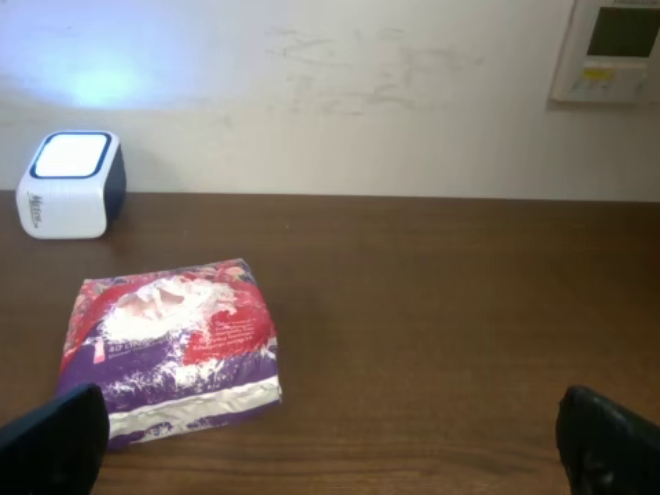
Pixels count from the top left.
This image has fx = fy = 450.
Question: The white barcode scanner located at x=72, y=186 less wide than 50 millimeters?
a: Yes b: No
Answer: b

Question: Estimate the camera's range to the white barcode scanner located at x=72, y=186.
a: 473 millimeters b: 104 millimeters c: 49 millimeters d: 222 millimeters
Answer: a

